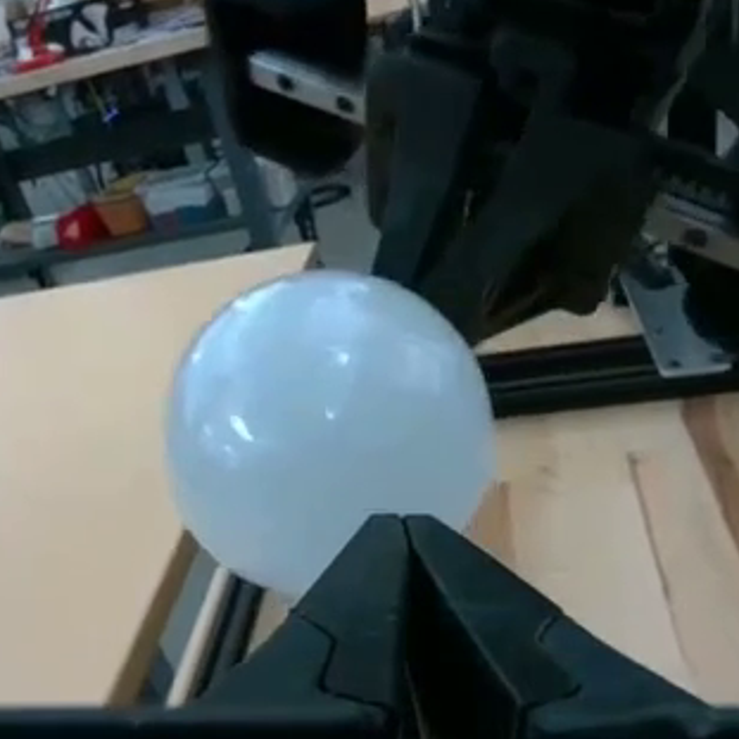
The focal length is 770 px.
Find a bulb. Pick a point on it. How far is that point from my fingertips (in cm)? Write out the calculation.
Where the fingertips would meet: pixel (403, 548), depth ≈ 11.0 cm
Bulb: pixel (329, 407), depth ≈ 13.7 cm
Forward = object depth - fingertip depth = 13.7 - 11.0 = 2.7 cm
Right of the fingertips ≈ -1.1 cm
Down from the fingertips ≈ -2.0 cm
Straight-line distance = √(forward² + right² + down²) = √(2.7² + (-1.1)² + (-2.0)²) = 3.5 cm
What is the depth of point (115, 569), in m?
0.547
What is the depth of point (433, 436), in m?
0.139
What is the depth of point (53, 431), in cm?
74.9
